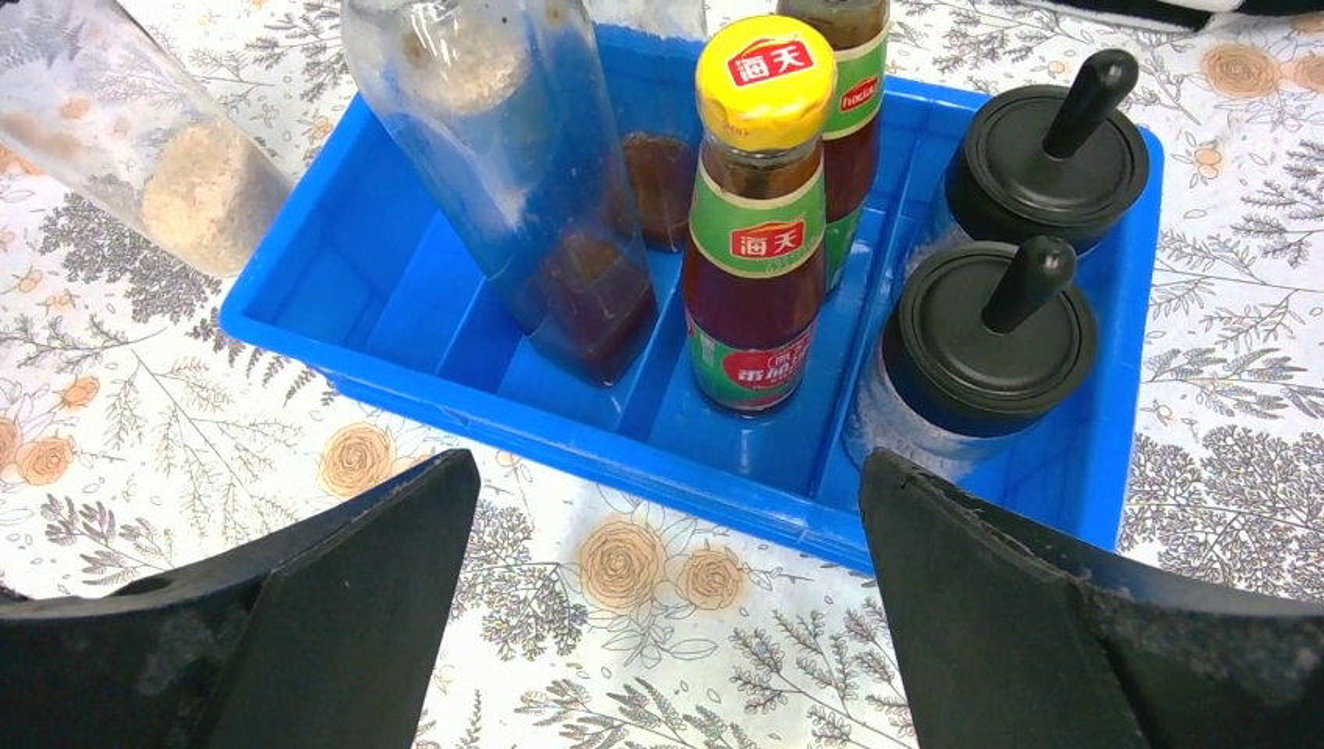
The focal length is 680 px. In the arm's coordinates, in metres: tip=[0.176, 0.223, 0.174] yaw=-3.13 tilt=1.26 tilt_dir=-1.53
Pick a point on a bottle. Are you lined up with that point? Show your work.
Bottle: pixel (765, 78)
Spot straight below the gripper: (709, 562)
Gap right in the picture ≈ 0.026 m
Gap up in the picture ≈ 0.083 m
Picture right, in the arm's axes = (cos(yaw), sin(yaw)) = (cos(-3.13), sin(-3.13)) = (-1.000, -0.012)
Picture up, in the arm's axes = (-sin(yaw), cos(yaw)) = (0.012, -1.000)
Move = gap right × picture right + gap up × picture up = 0.026 × (-1.000, -0.012) + 0.083 × (0.012, -1.000) = (-0.025, -0.083) m
New position = tip + move = (0.176, 0.223) + (-0.025, -0.083) = (0.151, 0.140) m
Length of the move = √((-0.025)² + (-0.083)²) = 0.087 m
Lined up (within 0.02 m)? 0.087 ≥ 0.02, so no
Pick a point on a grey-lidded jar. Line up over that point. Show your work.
Grey-lidded jar: pixel (985, 350)
Spot straight below the gripper: (709, 562)
Gap right in the picture ≈ 0.094 m
Gap up in the picture ≈ 0.047 m
Picture right, in the arm's axes = (cos(yaw), sin(yaw)) = (cos(-3.13), sin(-3.13)) = (-1.000, -0.012)
Picture up, in the arm's axes = (-sin(yaw), cos(yaw)) = (0.012, -1.000)
Move = gap right × picture right + gap up × picture up = 0.094 × (-1.000, -0.012) + 0.047 × (0.012, -1.000) = (-0.093, -0.048) m
New position = tip + move = (0.176, 0.223) + (-0.093, -0.048) = (0.083, 0.175) m
Length of the move = √((-0.093)² + (-0.048)²) = 0.105 m
Lined up before moving (within 0.02 m)? 0.105 ≥ 0.02, so no
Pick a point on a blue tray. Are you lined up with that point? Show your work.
Blue tray: pixel (361, 295)
Spot straight below the gripper: (709, 562)
Gap right in the picture ≈ -0.172 m
Gap up in the picture ≈ 0.131 m
Picture right, in the arm's axes = (cos(yaw), sin(yaw)) = (cos(-3.13), sin(-3.13)) = (-1.000, -0.012)
Picture up, in the arm's axes = (-sin(yaw), cos(yaw)) = (0.012, -1.000)
Move = gap right × picture right + gap up × picture up = -0.172 × (-1.000, -0.012) + 0.131 × (0.012, -1.000) = (0.174, -0.129) m
New position = tip + move = (0.176, 0.223) + (0.174, -0.129) = (0.350, 0.094) m
Length of the move = √(0.174² + (-0.129)²) = 0.217 m
Lined up (within 0.02 m)? 0.217 ≥ 0.02, so no
